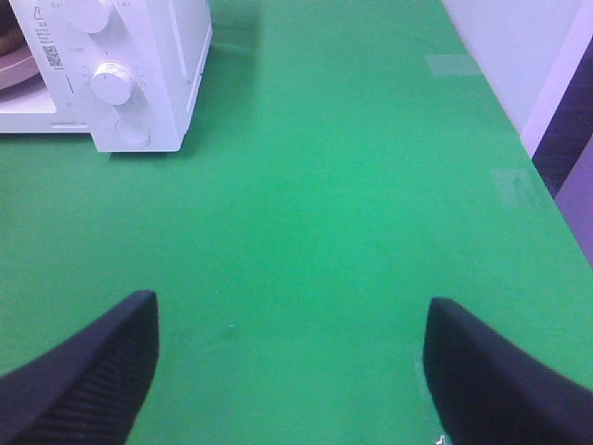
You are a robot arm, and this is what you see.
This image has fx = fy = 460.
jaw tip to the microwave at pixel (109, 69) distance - 38.4 cm
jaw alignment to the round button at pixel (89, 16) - 16.5 cm left, 8.0 cm up
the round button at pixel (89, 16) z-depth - 38.7 cm
